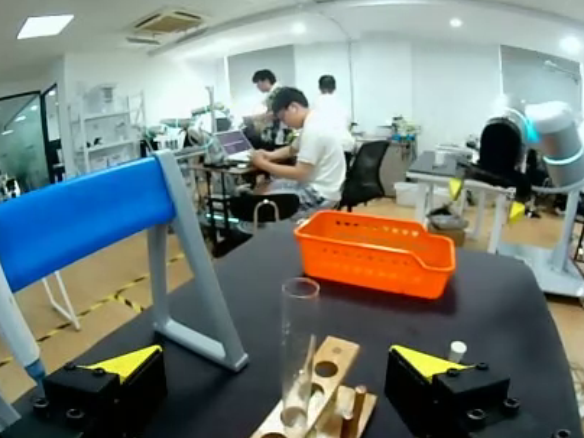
Camera-to-point at x=220, y=344 range? (in m) Just the number. Answer: 0.38
How far does the point at x=123, y=308 lie from the point of view of this shot? (in m) Just the number. Answer: 1.70
Which has more distance from the camera: the point at x=295, y=10 or the point at x=349, y=415? Answer: point at x=295, y=10
Need the farther of the point at x=456, y=23 and the point at x=190, y=211 from the camera. Answer: point at x=456, y=23
What's the camera depth reading for the point at x=365, y=136? (in m) Just the number. Answer: 4.30
